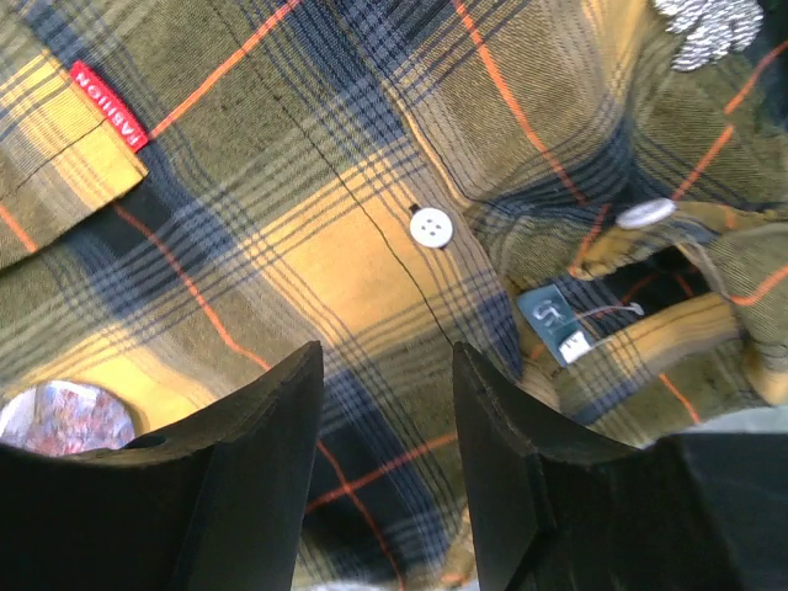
Gripper needs to go left or right to reach the garment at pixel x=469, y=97?
right

how far do I still have to push forward to be even with the garment
around 6.5 cm

